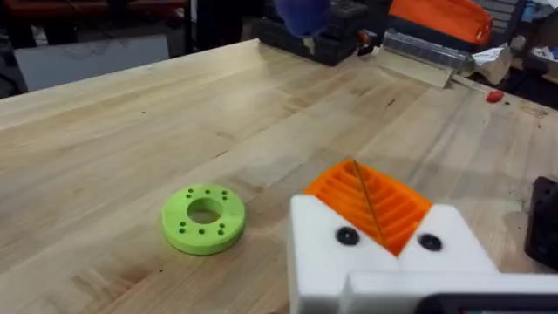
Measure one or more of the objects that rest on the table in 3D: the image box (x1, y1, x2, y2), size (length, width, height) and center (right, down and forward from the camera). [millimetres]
- green plastic ring: [161, 184, 246, 256], [86, 81, 20], [-80, 69, 342] mm

